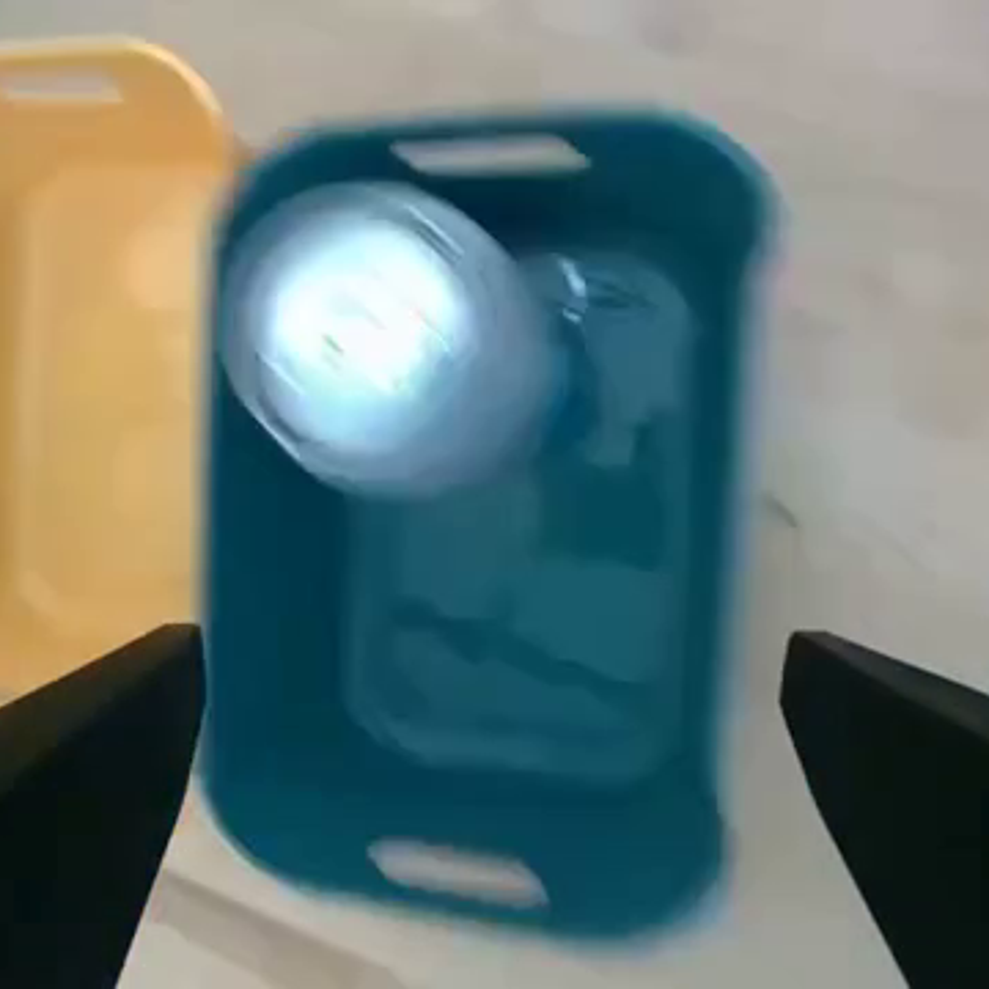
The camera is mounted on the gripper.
Going sideways, which direction moves the gripper toward the silver can at 388,344: right or left?
=> Left
If the robot picked up the blue tray at 468,635, which way would it have to carry it in the image to reach the silver can at 388,344, down or up?
=> Up
